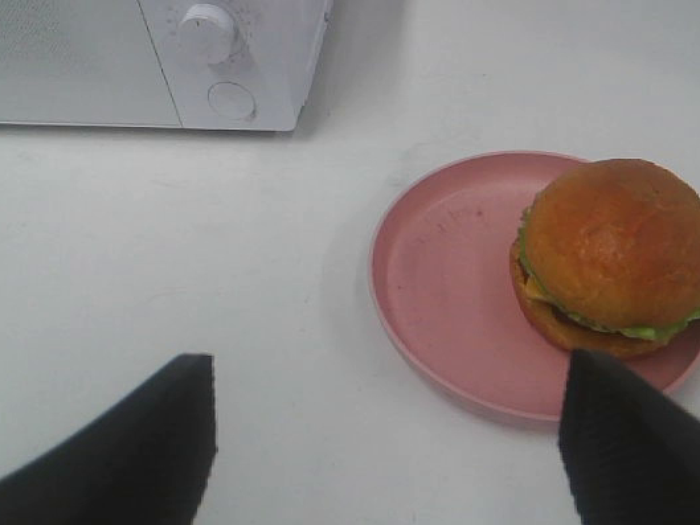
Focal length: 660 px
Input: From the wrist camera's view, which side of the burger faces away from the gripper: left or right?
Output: right
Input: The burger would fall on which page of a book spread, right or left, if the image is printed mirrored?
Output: left
